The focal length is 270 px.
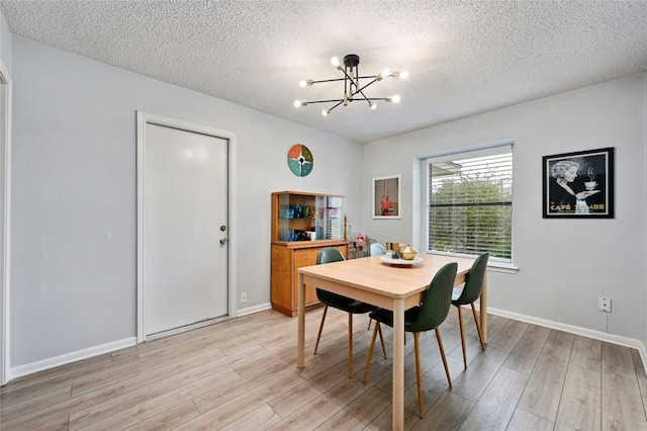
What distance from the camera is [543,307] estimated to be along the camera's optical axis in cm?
286

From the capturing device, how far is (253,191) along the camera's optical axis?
10.7ft

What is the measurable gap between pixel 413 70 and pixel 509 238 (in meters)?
2.32

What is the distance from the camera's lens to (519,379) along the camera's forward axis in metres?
1.91

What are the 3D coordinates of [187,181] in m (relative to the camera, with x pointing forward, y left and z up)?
(2.78, 1.42, 0.35)

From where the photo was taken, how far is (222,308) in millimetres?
3035

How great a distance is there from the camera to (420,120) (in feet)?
11.7

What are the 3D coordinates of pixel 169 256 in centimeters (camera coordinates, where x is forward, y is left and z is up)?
(267, 154, -41)

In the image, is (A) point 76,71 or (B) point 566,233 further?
(B) point 566,233

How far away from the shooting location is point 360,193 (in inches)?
184

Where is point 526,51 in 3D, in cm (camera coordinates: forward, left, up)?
(204, -155, 126)

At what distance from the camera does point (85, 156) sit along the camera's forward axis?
7.20 feet

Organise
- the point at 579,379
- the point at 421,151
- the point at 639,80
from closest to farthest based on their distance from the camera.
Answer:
1. the point at 579,379
2. the point at 639,80
3. the point at 421,151

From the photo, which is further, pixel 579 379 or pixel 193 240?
pixel 193 240

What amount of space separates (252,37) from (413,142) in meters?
2.78

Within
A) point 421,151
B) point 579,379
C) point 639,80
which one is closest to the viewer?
point 579,379

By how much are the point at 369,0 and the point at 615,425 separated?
2803mm

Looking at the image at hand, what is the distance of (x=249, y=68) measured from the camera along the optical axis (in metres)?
2.34

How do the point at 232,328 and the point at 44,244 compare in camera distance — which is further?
the point at 232,328

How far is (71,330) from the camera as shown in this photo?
2.13 meters

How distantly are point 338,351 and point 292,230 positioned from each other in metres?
1.67

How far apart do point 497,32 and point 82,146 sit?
3.27 meters

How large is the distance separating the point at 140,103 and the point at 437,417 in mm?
3349
